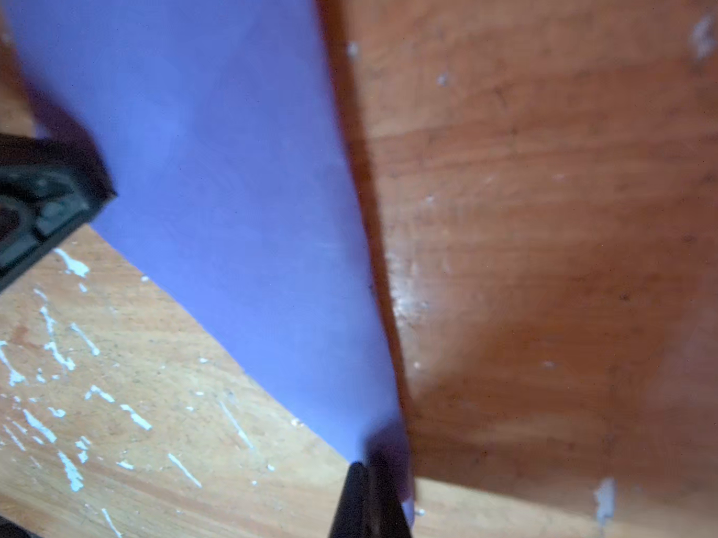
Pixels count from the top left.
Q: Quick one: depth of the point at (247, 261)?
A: It's roughly 8.2 centimetres from the lens.
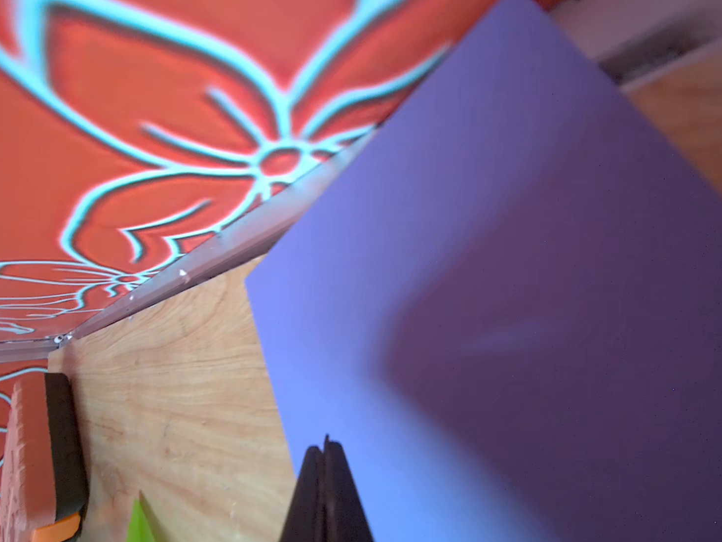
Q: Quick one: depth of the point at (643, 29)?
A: It's roughly 8.2 centimetres from the lens.
